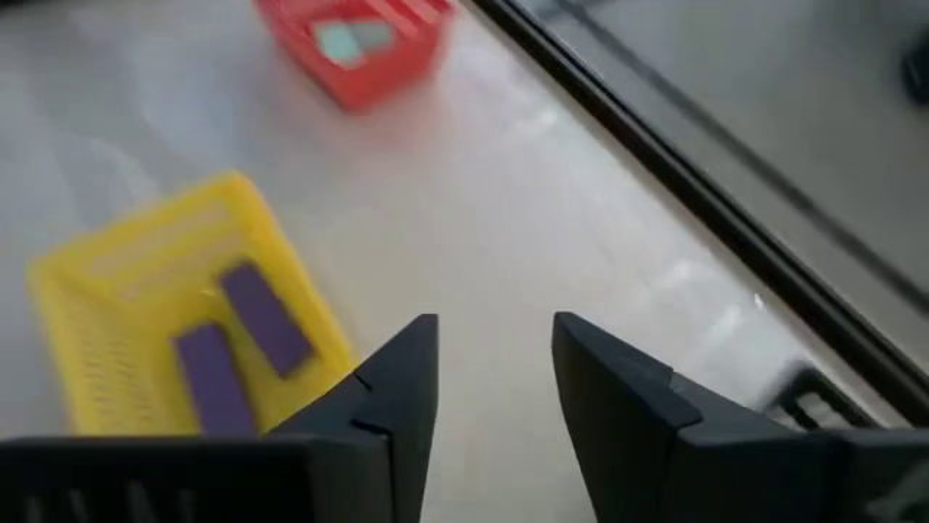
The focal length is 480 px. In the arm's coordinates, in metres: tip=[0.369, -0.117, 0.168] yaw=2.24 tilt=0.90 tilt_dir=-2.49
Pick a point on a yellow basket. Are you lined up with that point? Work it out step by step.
Yellow basket: at (124, 285)
Going straight down, the gripper lands at: (472, 459)
Offset right in the image ≈ -0.199 m
Offset up in the image ≈ 0.085 m
Image right, in the arm's axes = (cos(yaw), sin(yaw)) = (cos(2.24), sin(2.24)) = (-0.620, 0.784)
Image up, in the arm's axes = (-sin(yaw), cos(yaw)) = (-0.784, -0.620)
Move = offset right × image right + offset up × image up = -0.199 × (-0.620, 0.784) + 0.085 × (-0.784, -0.620) = (0.057, -0.209) m
Target = tip + move = (0.369, -0.117) + (0.057, -0.209) = (0.426, -0.326) m
Distance to move = √(0.057² + (-0.209)²) = 0.217 m
Lined up (within 0.02 m)? 0.217 ≥ 0.02, so no
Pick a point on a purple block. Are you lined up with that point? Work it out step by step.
Purple block: at (214, 384)
Going straight down, the gripper lands at: (472, 459)
Offset right in the image ≈ -0.138 m
Offset up in the image ≈ 0.032 m
Image right, in the arm's axes = (cos(yaw), sin(yaw)) = (cos(2.24), sin(2.24)) = (-0.620, 0.784)
Image up, in the arm's axes = (-sin(yaw), cos(yaw)) = (-0.784, -0.620)
Move = offset right × image right + offset up × image up = -0.138 × (-0.620, 0.784) + 0.032 × (-0.784, -0.620) = (0.060, -0.128) m
Target = tip + move = (0.369, -0.117) + (0.060, -0.128) = (0.429, -0.245) m
Distance to move = √(0.060² + (-0.128)²) = 0.141 m
Lined up (within 0.02 m)? 0.141 ≥ 0.02, so no
